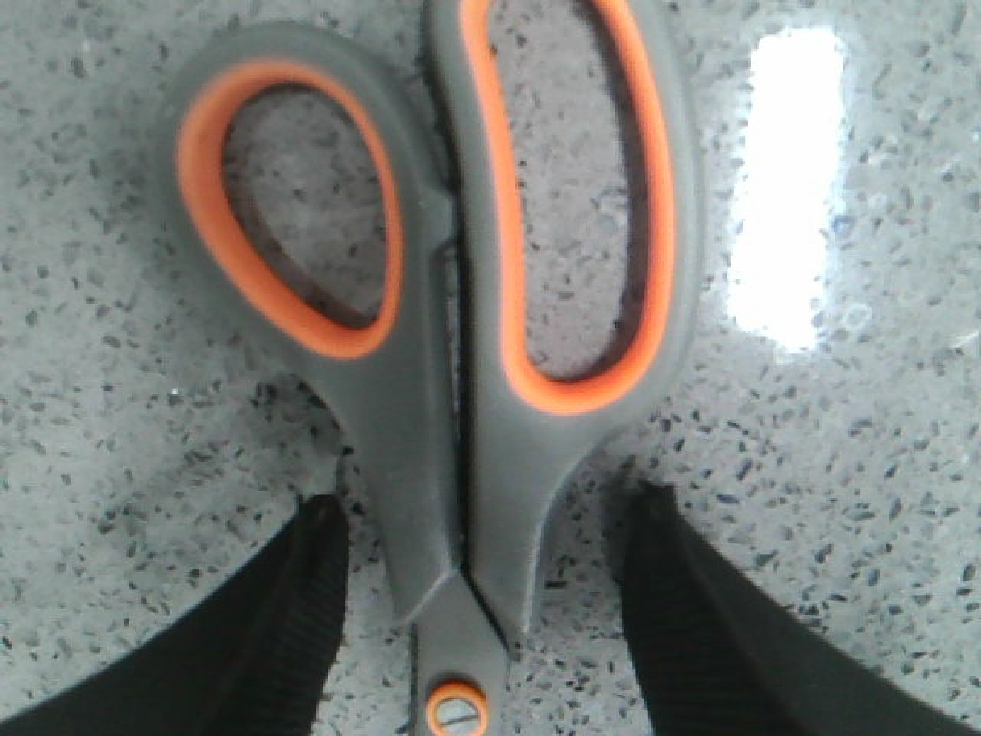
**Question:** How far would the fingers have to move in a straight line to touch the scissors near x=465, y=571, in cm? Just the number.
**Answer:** 0.8

